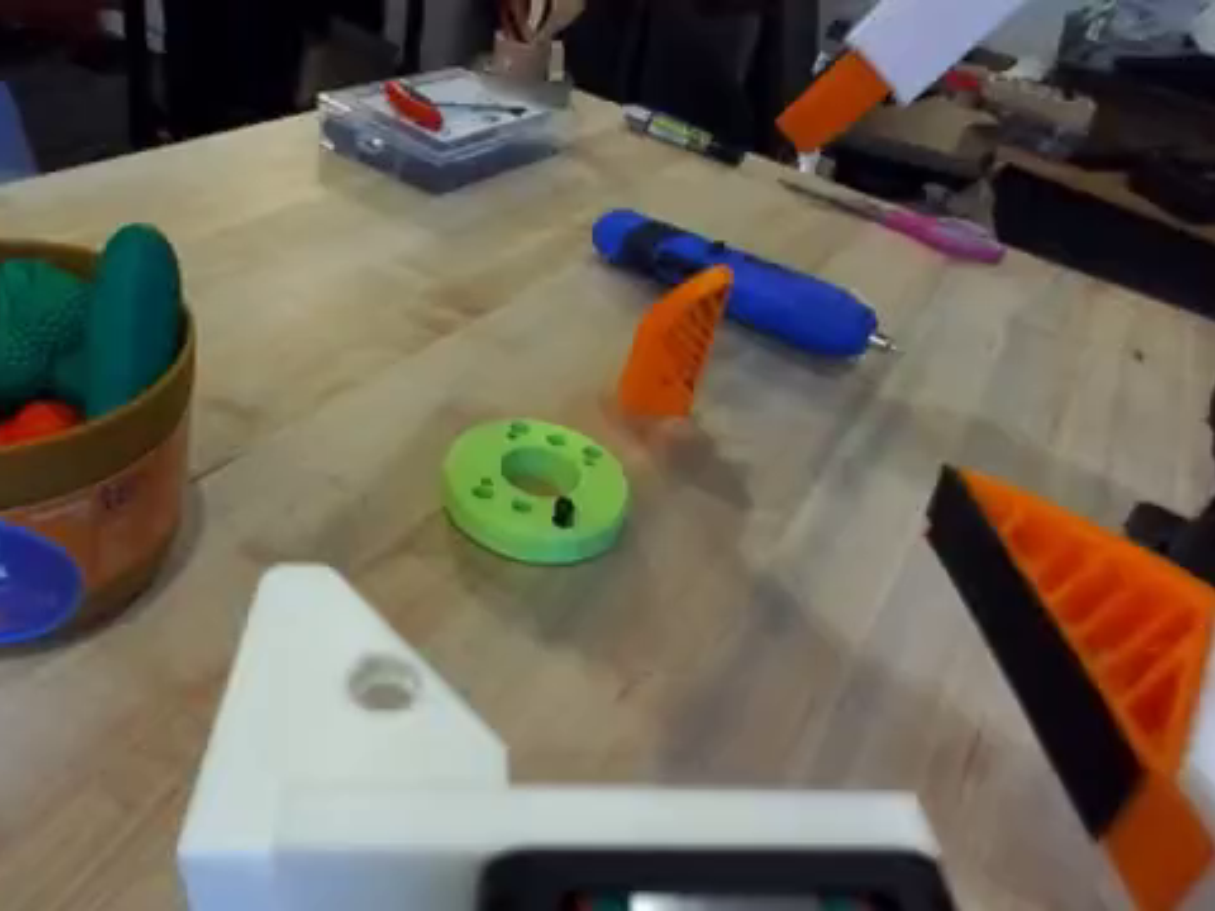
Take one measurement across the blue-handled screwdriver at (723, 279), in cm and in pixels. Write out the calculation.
True size ≈ 22.6 cm
Opposite edges: (593, 227), (894, 347)
Apparent size = √((894 - 593)² + (347 - 227)²) = 324 px
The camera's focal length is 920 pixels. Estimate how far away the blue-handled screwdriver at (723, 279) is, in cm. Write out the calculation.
Depth = focal length · true size / apparent size = 920 · 22.6 / 324 = 64.2 cm
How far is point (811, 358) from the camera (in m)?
0.613
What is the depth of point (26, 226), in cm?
57.3
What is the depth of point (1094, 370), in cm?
67.5
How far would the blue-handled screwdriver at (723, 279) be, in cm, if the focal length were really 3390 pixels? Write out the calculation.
Depth = focal length · true size / apparent size = 3390 · 22.6 / 324 = 236.5 cm
